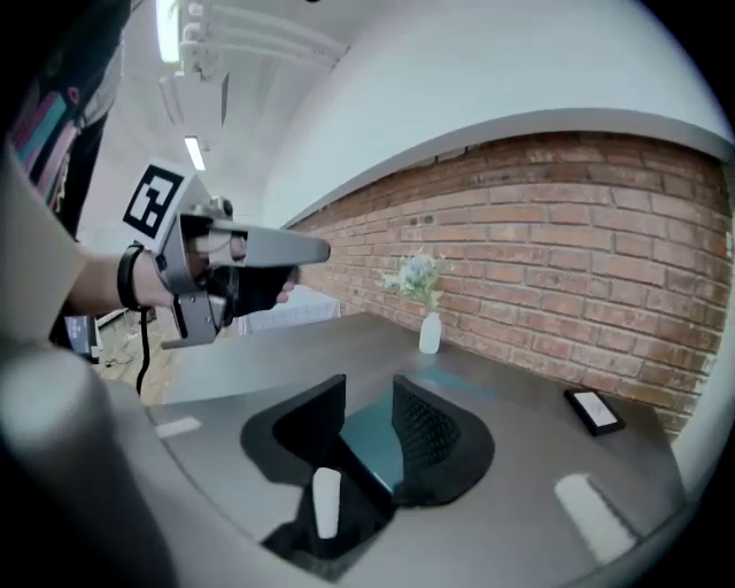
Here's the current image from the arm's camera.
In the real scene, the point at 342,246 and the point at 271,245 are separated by 0.988 meters, point to point.
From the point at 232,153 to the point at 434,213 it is 3.936 meters.
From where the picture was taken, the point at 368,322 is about 0.765 meters away.
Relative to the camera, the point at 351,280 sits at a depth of 1.023 meters.
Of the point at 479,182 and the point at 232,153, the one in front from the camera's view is the point at 479,182.
